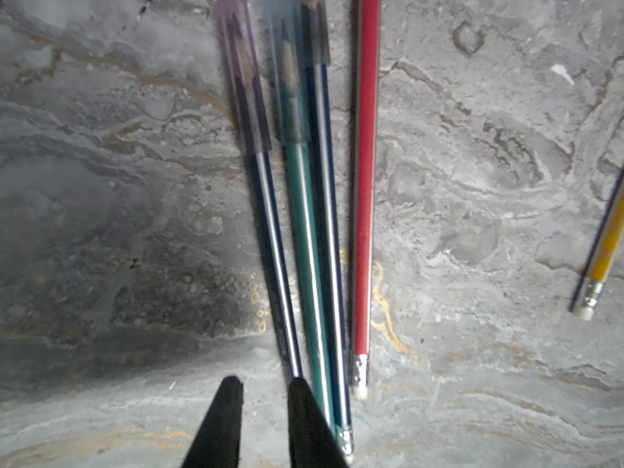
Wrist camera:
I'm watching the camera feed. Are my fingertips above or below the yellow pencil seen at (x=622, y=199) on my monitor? below
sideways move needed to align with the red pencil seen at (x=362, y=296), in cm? right 3.9 cm
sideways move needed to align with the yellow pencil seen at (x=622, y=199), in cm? right 17.1 cm
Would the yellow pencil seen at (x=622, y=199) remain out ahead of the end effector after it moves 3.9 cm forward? yes
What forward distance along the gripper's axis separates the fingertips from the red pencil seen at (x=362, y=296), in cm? 3.8 cm
